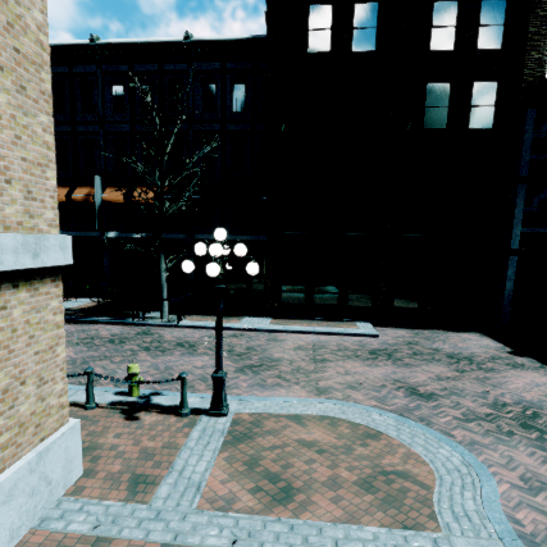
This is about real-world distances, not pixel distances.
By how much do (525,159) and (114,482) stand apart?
715 inches

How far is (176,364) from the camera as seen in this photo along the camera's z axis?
1167 centimetres

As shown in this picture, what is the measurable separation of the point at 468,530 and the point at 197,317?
14788 mm

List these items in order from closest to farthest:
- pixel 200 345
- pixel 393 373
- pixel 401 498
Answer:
1. pixel 401 498
2. pixel 393 373
3. pixel 200 345

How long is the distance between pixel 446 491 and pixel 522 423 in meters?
3.82

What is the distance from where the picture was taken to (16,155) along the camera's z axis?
4621 mm

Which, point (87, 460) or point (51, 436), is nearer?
point (51, 436)

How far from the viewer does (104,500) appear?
17.0 feet

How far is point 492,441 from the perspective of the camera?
7667 mm

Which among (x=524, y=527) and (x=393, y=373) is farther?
(x=393, y=373)

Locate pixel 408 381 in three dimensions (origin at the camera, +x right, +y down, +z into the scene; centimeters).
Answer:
(359, 297, 1097)

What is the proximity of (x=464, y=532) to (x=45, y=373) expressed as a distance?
222 inches

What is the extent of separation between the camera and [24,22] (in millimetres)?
4821

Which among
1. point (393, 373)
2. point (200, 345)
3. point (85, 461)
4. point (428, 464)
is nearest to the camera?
point (85, 461)

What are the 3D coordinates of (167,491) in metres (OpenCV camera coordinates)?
(-1.49, 3.07, 5.41)

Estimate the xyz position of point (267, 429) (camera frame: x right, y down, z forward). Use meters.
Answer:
(-0.13, 2.98, 7.46)

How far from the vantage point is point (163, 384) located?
9.96 metres

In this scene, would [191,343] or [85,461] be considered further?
[191,343]

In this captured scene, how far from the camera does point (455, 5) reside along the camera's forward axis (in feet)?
58.0

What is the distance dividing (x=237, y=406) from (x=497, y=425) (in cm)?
536

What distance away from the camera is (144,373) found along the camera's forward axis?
10.8m

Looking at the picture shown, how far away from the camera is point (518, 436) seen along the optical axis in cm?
793

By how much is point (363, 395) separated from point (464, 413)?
2.19 metres
